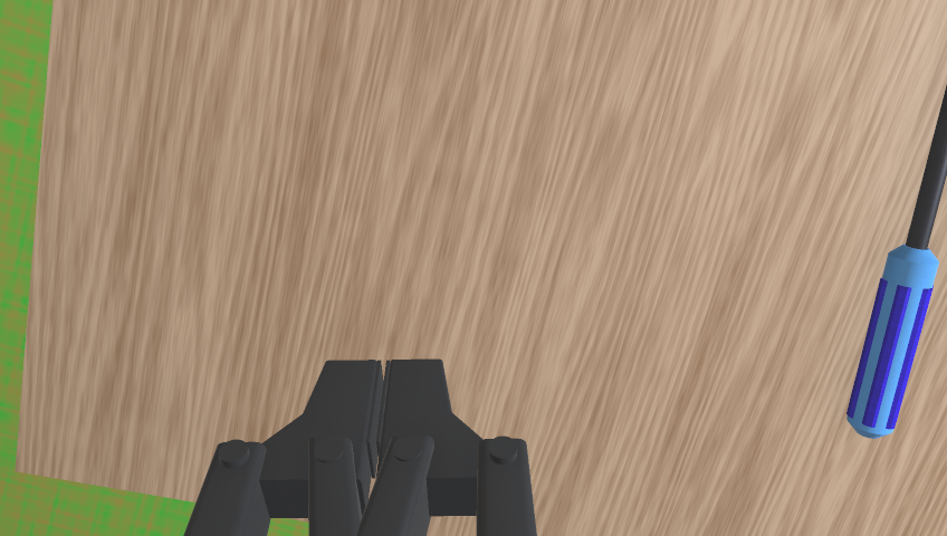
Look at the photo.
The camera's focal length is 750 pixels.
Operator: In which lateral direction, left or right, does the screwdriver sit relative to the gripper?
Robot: Right.
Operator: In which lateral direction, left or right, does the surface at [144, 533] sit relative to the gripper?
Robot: Left.
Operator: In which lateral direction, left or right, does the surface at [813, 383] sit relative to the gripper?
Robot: Right.
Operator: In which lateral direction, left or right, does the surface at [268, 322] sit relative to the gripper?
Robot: Left.
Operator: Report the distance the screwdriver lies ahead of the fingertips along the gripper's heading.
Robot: Around 5.6 cm.
